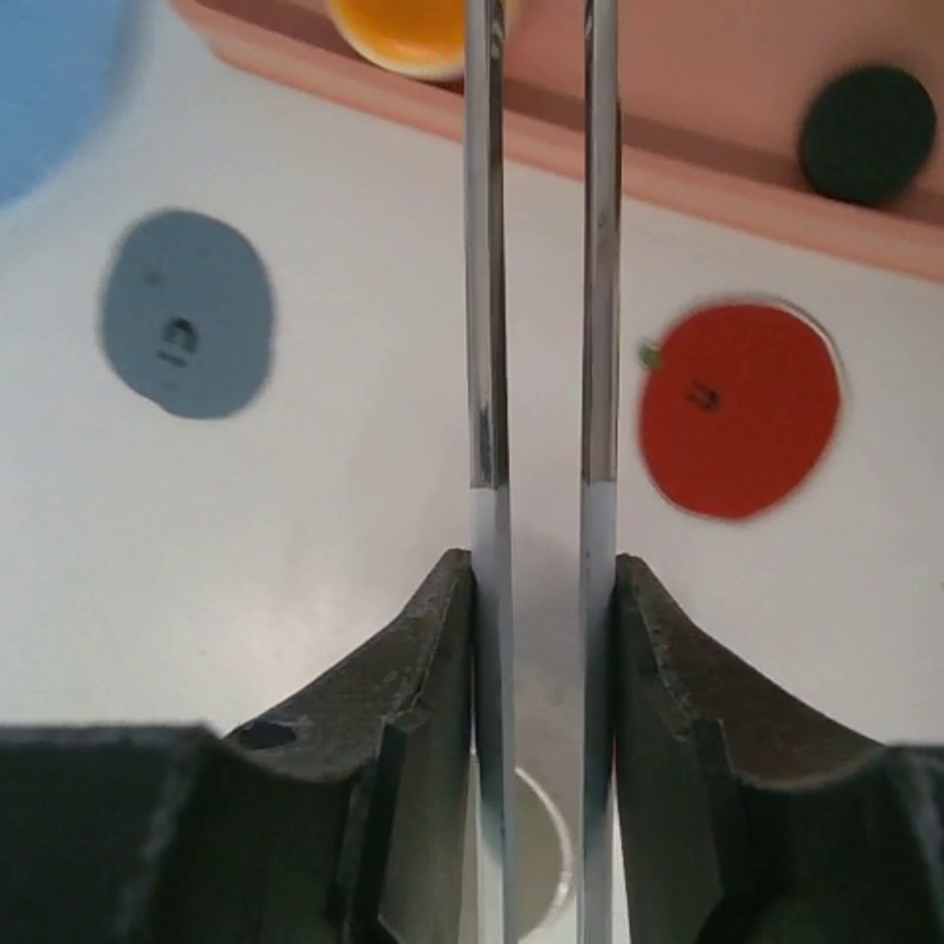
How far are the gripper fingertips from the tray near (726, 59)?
23.5 centimeters
